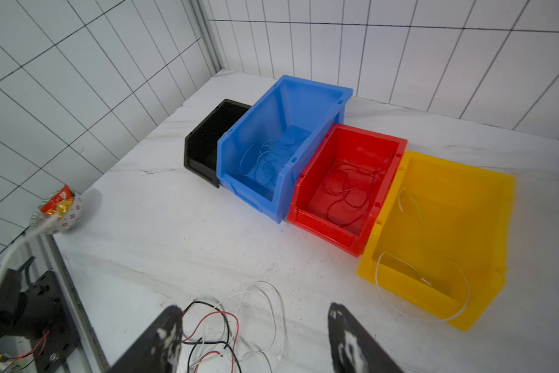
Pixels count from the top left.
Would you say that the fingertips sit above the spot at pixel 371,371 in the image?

Yes.

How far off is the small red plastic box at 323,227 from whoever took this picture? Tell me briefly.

I'd say 333 millimetres.

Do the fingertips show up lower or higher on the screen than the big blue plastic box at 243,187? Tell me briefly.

The fingertips are lower in the picture.

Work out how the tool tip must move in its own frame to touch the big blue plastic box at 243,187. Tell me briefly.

You'd move 25 millimetres left, 81 millimetres down and 299 millimetres forward.

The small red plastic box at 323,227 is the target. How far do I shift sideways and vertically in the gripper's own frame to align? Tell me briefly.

Shift 103 millimetres right and 105 millimetres down.

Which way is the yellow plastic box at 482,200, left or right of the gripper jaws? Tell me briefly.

Looks like right.

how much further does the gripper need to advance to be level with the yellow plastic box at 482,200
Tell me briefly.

201 millimetres in the pointing direction.

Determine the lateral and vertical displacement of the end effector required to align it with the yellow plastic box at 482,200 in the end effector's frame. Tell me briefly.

Move the gripper 310 millimetres right and 52 millimetres down.

